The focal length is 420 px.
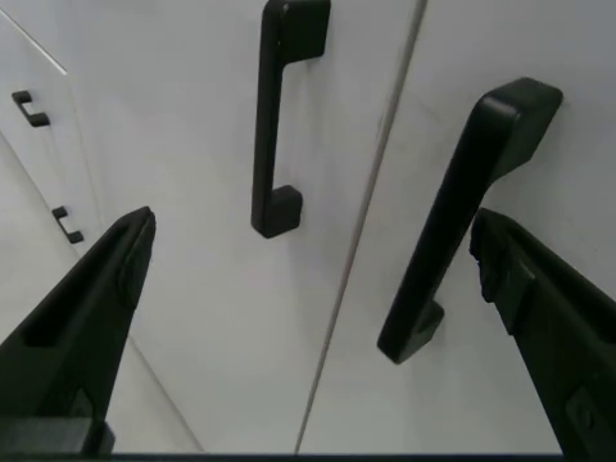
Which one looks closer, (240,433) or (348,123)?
(348,123)

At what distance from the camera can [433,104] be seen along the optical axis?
0.388 feet

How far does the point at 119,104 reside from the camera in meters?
0.311

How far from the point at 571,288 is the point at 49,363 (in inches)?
4.08

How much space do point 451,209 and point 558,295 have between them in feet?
0.094

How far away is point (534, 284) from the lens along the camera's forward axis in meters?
0.094

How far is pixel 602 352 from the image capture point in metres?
0.075

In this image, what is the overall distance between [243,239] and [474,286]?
0.133 metres

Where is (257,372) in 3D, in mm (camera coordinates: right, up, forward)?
(-36, -98, 286)

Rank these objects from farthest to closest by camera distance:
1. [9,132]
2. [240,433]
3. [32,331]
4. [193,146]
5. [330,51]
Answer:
1. [9,132]
2. [240,433]
3. [193,146]
4. [330,51]
5. [32,331]

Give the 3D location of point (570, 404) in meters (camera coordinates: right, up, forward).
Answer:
(0.050, -0.033, 0.082)

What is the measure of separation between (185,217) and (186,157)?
5.2cm

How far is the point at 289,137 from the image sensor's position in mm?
171

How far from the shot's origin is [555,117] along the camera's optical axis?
0.324ft

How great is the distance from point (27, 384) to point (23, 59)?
64.0 centimetres

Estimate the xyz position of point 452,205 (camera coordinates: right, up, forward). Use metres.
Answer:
(0.034, 0.006, 0.100)

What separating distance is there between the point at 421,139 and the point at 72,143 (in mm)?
490

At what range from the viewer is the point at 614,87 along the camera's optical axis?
0.292 ft

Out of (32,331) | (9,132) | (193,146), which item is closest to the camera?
(32,331)

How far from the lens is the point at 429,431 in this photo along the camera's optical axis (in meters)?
0.173

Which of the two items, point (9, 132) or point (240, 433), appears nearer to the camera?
point (240, 433)

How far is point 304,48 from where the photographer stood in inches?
5.47

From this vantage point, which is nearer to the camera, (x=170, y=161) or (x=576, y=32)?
(x=576, y=32)
